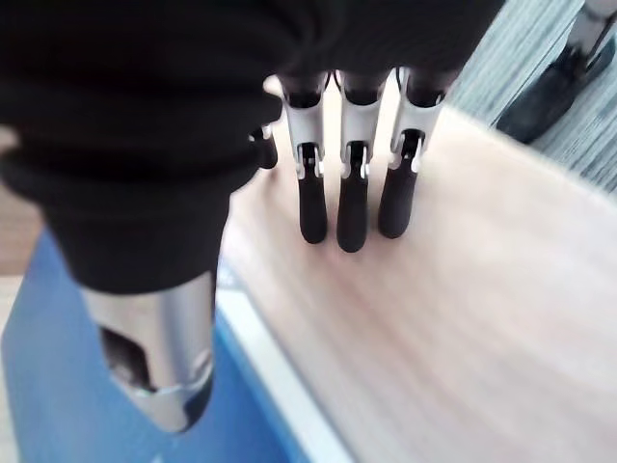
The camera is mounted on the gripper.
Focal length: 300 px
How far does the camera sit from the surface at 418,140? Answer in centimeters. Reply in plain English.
11.9 cm.

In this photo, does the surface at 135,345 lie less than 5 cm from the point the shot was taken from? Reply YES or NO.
NO

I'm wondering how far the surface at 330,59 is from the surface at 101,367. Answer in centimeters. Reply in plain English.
They're about 16.6 cm apart.

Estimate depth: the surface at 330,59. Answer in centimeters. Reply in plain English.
7.1 cm from the camera.

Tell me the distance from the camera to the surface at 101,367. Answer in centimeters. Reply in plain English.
About 15.1 cm from the camera.

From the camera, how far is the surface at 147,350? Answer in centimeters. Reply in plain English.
The surface at 147,350 sits about 7.1 cm away.

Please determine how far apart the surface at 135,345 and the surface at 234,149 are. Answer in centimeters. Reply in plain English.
Roughly 5.0 cm.

